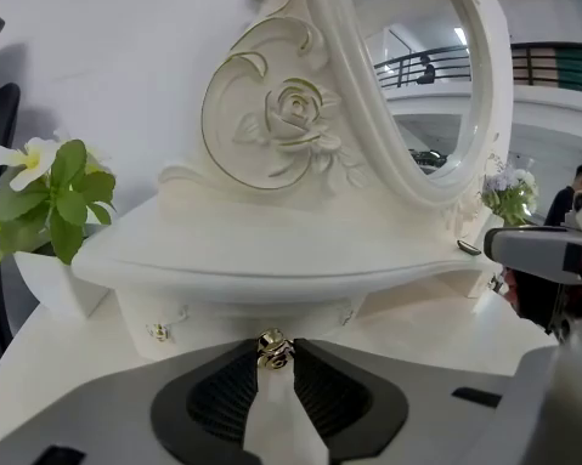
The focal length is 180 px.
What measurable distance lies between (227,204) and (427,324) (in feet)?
0.99

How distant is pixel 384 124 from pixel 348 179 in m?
0.08

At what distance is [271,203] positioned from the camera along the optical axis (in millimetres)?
198

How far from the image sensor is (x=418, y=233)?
12.28 inches

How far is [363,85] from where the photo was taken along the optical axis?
170 millimetres

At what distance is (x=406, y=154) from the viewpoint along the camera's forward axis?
226 mm

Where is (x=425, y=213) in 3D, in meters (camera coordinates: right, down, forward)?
(0.248, -0.038, 0.302)

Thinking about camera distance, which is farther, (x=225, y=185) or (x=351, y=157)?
(x=351, y=157)

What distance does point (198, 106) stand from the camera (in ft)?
0.46

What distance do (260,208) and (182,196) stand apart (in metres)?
0.08

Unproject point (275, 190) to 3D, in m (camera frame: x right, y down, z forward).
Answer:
(-0.016, -0.046, 0.193)

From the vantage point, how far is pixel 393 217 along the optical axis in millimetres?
278

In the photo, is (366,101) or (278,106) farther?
(366,101)

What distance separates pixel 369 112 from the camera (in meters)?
0.18

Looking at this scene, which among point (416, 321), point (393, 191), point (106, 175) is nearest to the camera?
point (106, 175)

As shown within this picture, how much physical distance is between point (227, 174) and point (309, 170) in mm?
88

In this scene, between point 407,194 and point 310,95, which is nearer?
point 310,95

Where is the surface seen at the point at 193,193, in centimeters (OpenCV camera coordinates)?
(-9.4, -3.9, 16.2)

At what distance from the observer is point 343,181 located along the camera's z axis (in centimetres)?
22.2

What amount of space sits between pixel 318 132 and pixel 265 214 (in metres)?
0.10

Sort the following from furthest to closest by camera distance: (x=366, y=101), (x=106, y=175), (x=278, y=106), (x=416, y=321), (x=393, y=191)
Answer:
(x=393, y=191) → (x=416, y=321) → (x=366, y=101) → (x=278, y=106) → (x=106, y=175)

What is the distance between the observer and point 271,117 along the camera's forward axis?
0.493 feet

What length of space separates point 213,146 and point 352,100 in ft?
0.51
